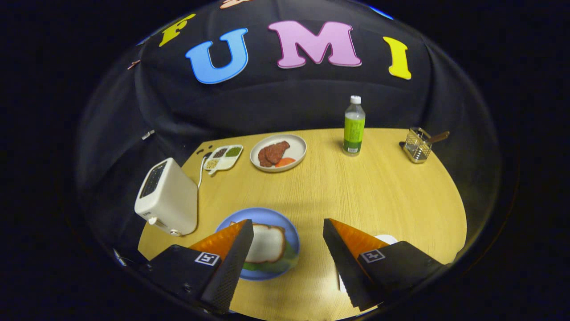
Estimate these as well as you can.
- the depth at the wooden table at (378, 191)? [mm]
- approx. 326 mm
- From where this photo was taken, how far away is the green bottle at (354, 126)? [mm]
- approx. 374 mm
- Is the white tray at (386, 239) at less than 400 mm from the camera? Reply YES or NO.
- YES
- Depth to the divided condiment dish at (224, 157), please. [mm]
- approx. 561 mm
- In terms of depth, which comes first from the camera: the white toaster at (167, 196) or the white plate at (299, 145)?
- the white toaster
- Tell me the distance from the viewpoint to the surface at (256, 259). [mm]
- approx. 229 mm
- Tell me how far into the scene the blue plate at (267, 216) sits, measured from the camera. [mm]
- approx. 328 mm
